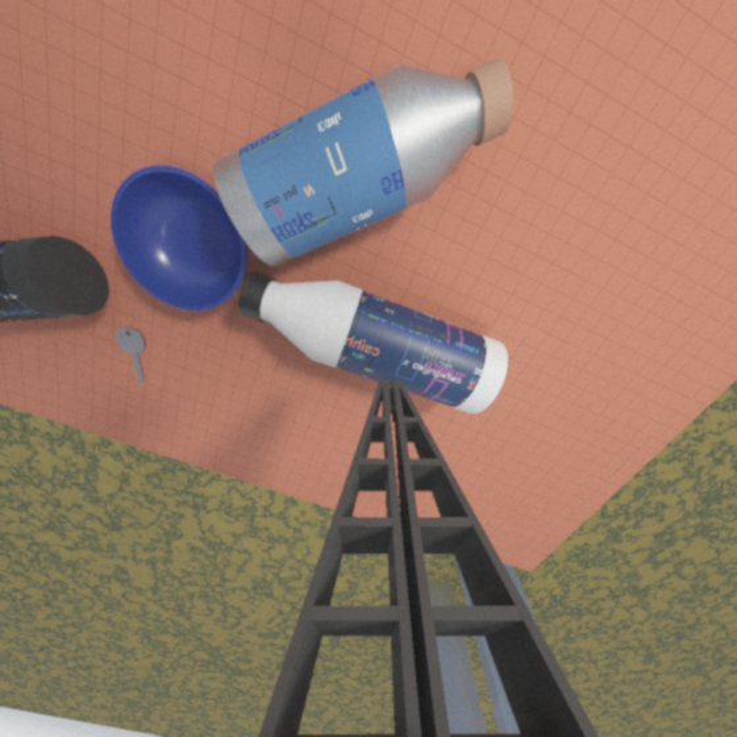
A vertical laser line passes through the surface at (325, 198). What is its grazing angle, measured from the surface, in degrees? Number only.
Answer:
66
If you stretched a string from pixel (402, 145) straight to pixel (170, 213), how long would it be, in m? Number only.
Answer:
0.16
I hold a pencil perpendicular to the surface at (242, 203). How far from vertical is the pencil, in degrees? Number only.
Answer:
1
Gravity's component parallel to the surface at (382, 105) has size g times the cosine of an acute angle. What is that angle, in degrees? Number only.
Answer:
68
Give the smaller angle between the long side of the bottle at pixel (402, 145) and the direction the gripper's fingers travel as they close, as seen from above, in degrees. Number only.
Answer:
22
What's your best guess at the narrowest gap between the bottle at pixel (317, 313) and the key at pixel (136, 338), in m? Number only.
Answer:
0.10
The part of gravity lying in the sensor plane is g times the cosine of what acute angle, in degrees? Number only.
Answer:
66
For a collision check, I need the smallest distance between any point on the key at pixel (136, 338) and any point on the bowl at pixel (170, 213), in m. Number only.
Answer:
0.06
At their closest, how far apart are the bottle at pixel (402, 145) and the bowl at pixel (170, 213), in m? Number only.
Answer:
0.01
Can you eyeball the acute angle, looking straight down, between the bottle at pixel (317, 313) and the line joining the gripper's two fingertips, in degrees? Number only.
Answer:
20
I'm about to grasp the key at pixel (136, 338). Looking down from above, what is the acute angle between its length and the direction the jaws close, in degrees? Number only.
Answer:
84
